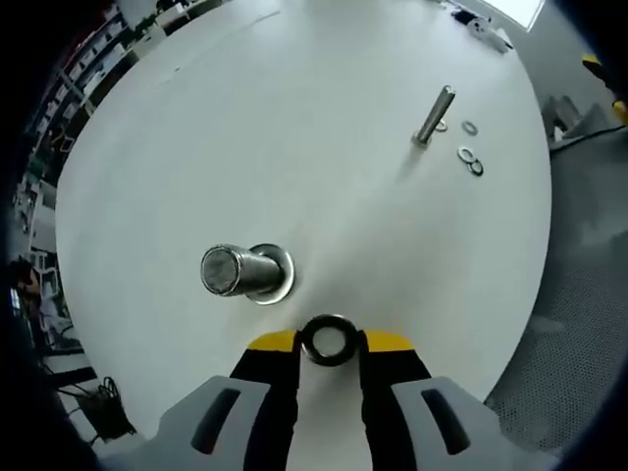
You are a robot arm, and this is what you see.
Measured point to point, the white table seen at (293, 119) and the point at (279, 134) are 20 millimetres apart.
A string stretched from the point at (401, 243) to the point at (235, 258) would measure 105 millimetres.
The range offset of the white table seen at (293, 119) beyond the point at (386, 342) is 70 millimetres.
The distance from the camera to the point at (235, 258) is 67 millimetres.
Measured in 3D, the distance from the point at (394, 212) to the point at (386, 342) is 87 millimetres.
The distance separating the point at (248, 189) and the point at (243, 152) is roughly 36 millimetres.
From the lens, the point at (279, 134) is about 151 millimetres away.
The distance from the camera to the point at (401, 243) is 133 millimetres.
